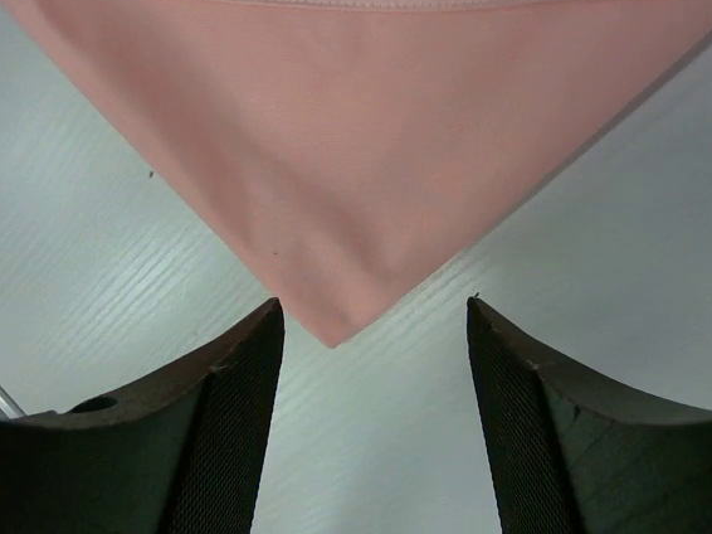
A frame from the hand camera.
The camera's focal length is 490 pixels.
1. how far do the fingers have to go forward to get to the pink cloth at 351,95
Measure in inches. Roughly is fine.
3
